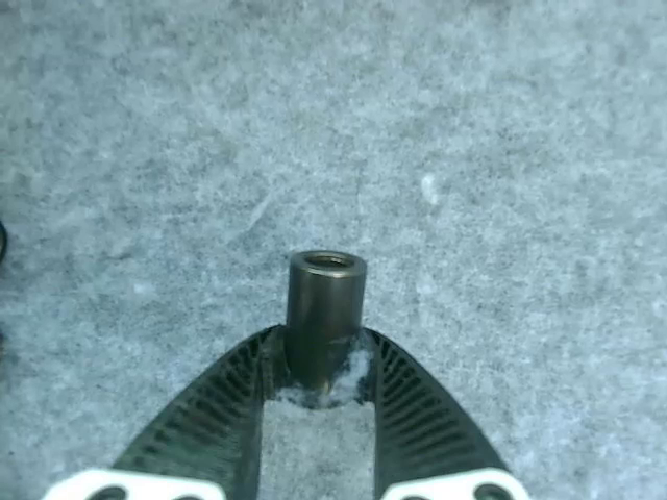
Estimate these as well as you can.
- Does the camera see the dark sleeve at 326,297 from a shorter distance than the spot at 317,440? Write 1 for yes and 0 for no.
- 1
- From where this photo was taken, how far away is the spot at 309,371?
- 10.6 cm, roughly.
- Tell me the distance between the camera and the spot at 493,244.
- Approximately 14.2 cm.
